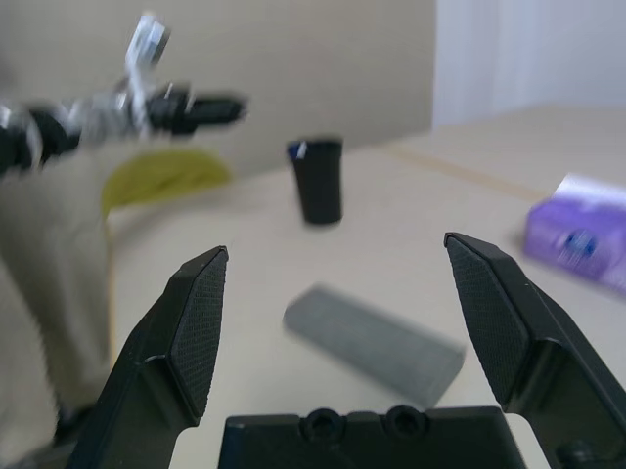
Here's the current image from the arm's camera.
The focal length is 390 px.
farther from camera: pixel (28, 371) or pixel (148, 334)?
A. pixel (28, 371)
B. pixel (148, 334)
A
camera to pixel (502, 358) distance pls
A. 4.9 centimeters
B. 9.2 centimeters
B
how far between pixel (253, 144) and pixel (148, 334)
A. 115.2 centimeters
B. 57.4 centimeters
A
Which one is deeper in the image, pixel (346, 348) or pixel (397, 413)?
A. pixel (346, 348)
B. pixel (397, 413)
A
